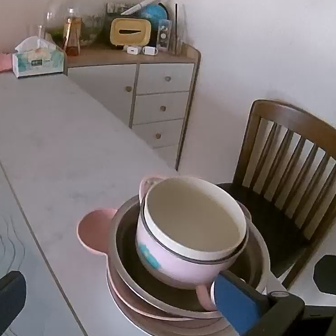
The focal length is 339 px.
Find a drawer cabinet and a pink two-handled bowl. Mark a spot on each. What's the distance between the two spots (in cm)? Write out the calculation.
Drawer cabinet: pixel (160, 93), depth: about 137.5 cm
Pink two-handled bowl: pixel (169, 264), depth: about 33.4 cm
Offset in the image plane: about 50.7 cm
Depth offset = 137.5 - 33.4 = 104.1 cm
Straight-line distance = sqrt(offset in the image plane^2 + depth offset^2) = sqrt(50.7^2 + 104.1^2) = 115.8 cm
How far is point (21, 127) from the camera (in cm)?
74.8
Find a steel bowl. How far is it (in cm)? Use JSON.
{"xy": [120, 242], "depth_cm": 36.6}
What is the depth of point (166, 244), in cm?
32.4
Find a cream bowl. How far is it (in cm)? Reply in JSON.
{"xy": [196, 219], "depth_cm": 35.0}
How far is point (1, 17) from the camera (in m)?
1.182
